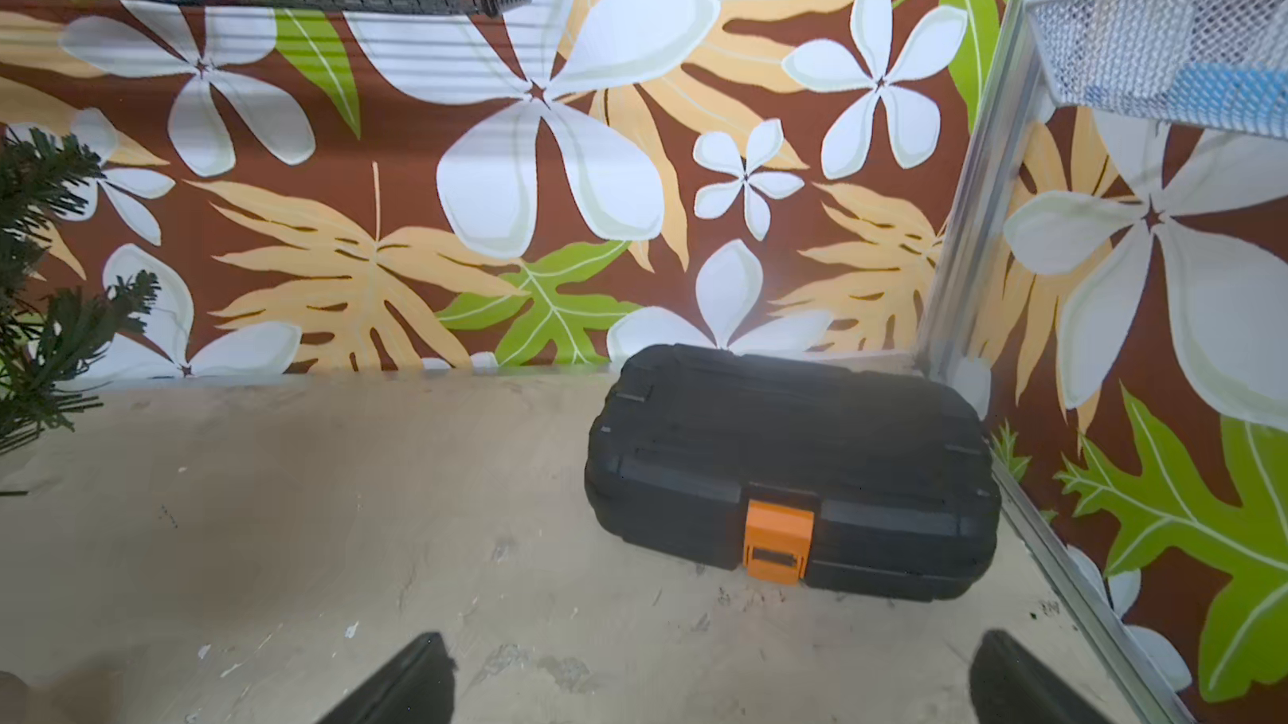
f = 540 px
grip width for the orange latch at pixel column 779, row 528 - 3.6 centimetres
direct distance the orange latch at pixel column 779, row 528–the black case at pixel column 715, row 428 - 7.0 centimetres
